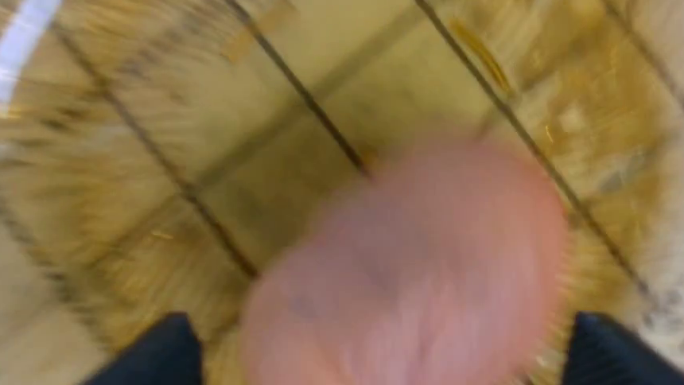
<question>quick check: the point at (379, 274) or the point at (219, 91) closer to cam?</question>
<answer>The point at (379, 274).</answer>
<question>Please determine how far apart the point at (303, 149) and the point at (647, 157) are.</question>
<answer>About 11 cm.</answer>
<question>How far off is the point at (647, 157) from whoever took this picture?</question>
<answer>About 23 cm.</answer>
